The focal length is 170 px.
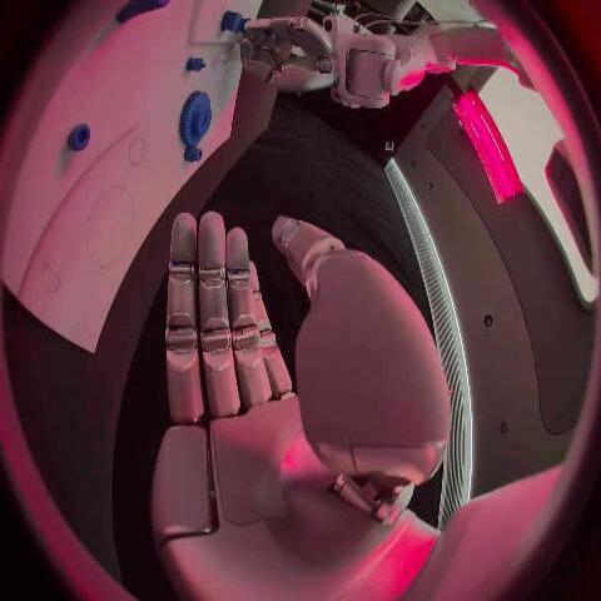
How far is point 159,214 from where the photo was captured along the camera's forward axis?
17.2 cm

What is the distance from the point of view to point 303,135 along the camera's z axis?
1.437 meters

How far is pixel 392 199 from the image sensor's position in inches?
71.84

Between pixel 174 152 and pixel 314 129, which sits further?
pixel 314 129

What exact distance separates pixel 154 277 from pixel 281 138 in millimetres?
1513

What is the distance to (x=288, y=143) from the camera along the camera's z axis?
1.253 metres

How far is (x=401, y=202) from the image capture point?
1.850 meters

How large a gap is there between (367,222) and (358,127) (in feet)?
6.180

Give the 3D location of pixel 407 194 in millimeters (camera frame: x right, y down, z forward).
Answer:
(1472, -1110, 1777)

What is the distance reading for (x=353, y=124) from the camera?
2.035 metres

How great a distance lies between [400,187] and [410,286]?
1445 mm

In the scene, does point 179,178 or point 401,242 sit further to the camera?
point 401,242

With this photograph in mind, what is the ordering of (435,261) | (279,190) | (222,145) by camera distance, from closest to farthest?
(222,145)
(279,190)
(435,261)

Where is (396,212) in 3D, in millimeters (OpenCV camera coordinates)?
(1204, -842, 1713)

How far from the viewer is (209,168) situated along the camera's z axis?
0.283m

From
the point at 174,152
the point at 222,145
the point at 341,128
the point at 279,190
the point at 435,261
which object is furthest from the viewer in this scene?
the point at 341,128

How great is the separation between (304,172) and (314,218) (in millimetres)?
414

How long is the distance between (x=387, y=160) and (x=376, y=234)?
6.692 ft

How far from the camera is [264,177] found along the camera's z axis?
96.7 centimetres

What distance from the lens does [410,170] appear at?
1810 millimetres

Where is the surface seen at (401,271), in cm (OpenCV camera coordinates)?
(89.6, -19.9, 126.5)

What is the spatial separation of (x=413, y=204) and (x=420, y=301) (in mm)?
1085
